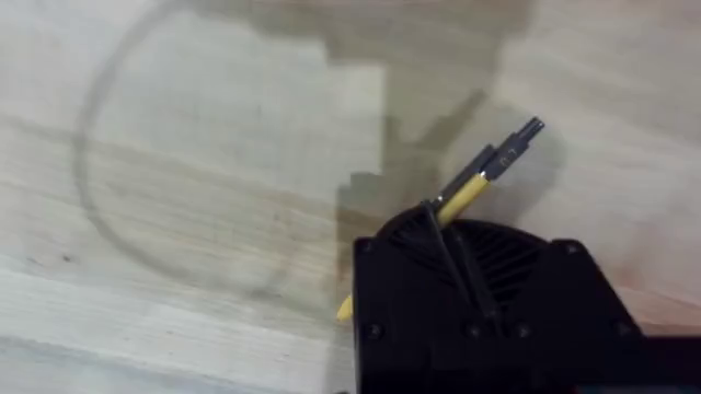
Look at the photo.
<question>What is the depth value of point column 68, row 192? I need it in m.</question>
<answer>0.225 m</answer>
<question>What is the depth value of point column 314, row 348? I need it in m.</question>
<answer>0.263 m</answer>
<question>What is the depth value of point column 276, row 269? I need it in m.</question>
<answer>0.244 m</answer>
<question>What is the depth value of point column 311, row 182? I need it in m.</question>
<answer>0.227 m</answer>
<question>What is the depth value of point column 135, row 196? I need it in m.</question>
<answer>0.227 m</answer>
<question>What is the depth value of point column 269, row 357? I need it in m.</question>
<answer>0.264 m</answer>
